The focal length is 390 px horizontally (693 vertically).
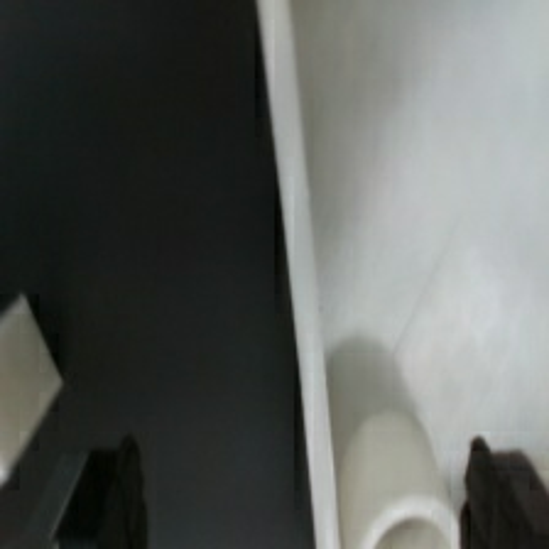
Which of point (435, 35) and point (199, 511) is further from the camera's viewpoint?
point (199, 511)

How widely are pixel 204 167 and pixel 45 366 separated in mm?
65

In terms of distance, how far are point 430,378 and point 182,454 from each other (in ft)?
0.286

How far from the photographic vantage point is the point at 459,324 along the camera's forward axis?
0.129 m

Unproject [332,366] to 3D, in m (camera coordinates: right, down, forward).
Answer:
(0.018, 0.018, 0.130)

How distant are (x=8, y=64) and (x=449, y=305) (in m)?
0.142

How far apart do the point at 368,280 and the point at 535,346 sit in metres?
0.059

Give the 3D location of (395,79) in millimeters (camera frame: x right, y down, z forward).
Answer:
(35, -32, 115)

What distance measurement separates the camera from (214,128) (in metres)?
0.118

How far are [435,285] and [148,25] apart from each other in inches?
3.91

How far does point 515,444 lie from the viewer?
0.448 ft

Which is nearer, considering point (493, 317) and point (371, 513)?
point (371, 513)

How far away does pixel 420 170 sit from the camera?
120 millimetres

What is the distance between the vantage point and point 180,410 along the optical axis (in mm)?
135

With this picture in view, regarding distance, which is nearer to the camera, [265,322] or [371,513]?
[371,513]

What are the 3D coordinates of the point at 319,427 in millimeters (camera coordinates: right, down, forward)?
(11, 23, 101)

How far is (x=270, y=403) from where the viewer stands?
135mm

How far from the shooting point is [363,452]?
12.2 centimetres

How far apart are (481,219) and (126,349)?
0.386 feet

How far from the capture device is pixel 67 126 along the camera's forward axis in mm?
117

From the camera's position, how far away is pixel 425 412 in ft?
0.439
